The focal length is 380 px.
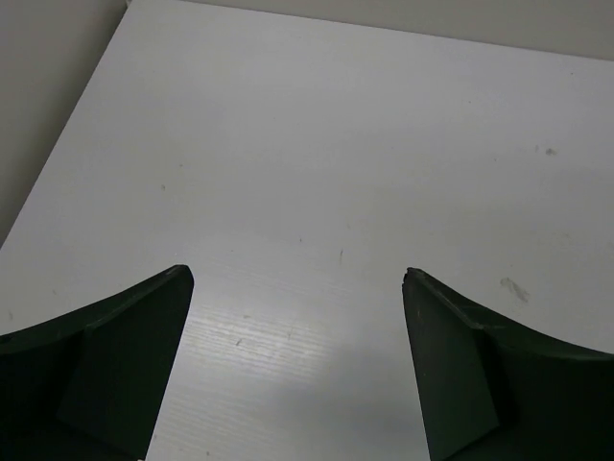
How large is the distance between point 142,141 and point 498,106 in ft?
1.396

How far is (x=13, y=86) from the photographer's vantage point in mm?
411

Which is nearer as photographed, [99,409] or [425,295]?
[99,409]

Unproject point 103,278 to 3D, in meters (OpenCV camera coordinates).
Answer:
(-0.216, 0.046, 0.396)

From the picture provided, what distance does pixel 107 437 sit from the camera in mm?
91

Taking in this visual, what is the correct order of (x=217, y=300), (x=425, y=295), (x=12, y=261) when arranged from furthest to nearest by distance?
(x=12, y=261) → (x=217, y=300) → (x=425, y=295)

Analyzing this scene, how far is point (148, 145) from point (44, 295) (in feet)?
0.652

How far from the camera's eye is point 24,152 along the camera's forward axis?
0.438 meters

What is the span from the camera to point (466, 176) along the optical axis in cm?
41.3

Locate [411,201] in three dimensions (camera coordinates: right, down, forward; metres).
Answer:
(0.112, -0.035, 0.407)

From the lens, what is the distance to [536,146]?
42.1 cm

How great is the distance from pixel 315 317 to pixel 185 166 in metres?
0.228

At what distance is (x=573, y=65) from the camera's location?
1.490 feet

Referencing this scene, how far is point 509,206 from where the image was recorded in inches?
15.71

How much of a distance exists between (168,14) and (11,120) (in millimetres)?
246

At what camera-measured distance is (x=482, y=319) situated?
0.300ft

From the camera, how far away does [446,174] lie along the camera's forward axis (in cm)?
41.5

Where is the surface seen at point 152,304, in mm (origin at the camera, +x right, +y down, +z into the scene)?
(-46, 21, 112)

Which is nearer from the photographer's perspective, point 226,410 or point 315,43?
point 226,410

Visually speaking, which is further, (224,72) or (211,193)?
(224,72)

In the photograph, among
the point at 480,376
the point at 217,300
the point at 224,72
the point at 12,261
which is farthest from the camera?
the point at 224,72

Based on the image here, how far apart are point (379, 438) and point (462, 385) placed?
284 millimetres

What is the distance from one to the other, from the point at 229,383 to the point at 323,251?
158 mm
